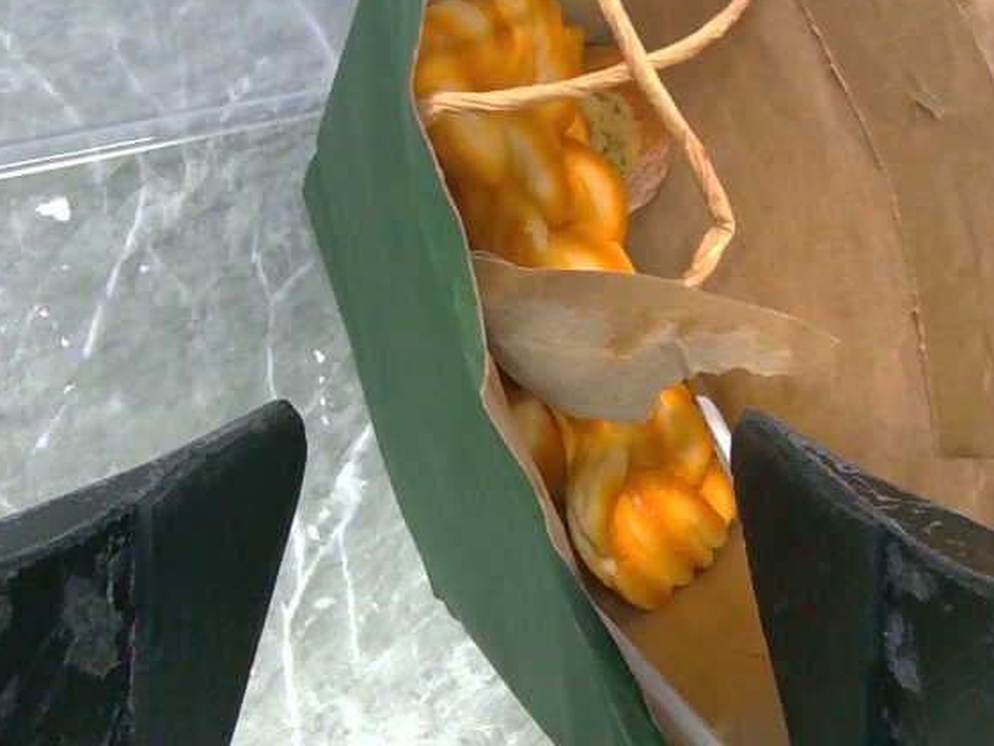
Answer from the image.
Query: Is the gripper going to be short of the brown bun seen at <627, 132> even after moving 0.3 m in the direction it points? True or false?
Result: false
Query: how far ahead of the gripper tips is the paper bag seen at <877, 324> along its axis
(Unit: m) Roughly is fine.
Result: around 0.07 m
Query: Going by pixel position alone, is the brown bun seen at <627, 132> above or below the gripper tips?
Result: above
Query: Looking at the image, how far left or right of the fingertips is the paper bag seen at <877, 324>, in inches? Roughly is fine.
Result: 4 in right
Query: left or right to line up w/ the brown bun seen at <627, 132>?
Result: right
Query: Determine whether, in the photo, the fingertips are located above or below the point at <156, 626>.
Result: above
